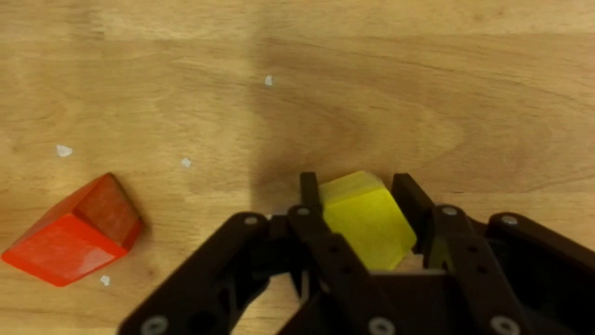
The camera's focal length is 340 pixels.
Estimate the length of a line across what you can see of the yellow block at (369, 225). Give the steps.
Real span ≈ 4.7 cm
Edge pixels: (337, 178), (397, 264)
Span in the image = √((397 - 337)² + (264 - 178)²) = 105 px
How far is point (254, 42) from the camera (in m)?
0.158
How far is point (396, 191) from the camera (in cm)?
16.3
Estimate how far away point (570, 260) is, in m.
0.098
